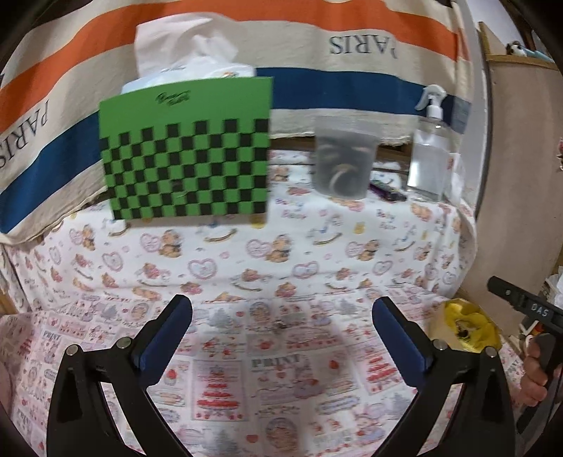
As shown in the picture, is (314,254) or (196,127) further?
(314,254)

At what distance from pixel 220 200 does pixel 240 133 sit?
6.6 centimetres

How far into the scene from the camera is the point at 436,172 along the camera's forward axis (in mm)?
290

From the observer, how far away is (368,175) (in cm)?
26.3

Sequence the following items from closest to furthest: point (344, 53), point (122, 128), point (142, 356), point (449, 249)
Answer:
point (142, 356)
point (122, 128)
point (344, 53)
point (449, 249)

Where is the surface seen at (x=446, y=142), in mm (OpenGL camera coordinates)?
(282, 156, -262)

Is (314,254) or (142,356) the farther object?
(314,254)

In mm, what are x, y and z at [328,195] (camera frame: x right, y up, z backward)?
(61, 49, -264)

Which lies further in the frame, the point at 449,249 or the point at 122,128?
the point at 449,249

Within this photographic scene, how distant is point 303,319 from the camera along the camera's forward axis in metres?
0.263

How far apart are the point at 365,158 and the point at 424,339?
23.4cm

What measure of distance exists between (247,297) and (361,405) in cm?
20.6

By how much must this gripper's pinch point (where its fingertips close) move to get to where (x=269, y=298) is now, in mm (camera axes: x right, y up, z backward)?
(-15, -54, -164)

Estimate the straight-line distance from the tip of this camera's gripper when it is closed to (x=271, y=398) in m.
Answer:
0.127

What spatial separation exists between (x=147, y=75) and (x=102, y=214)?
0.599 feet

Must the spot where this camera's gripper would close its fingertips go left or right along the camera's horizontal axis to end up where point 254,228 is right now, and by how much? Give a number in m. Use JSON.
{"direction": "left", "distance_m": 0.028}

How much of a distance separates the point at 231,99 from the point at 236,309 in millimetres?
245

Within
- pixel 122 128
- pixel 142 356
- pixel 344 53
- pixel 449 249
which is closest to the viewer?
pixel 142 356

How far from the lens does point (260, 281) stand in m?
0.278

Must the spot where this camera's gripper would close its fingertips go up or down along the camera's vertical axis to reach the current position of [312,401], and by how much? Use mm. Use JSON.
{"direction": "down", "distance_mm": 125}

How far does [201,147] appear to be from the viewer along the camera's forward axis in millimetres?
170

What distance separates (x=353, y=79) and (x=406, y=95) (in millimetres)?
102

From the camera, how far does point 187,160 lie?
17.4cm

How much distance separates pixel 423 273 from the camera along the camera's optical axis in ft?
1.105

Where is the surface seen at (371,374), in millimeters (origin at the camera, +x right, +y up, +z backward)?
(99, -152, -183)

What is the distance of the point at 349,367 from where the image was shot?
0.643 ft

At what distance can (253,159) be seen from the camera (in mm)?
185
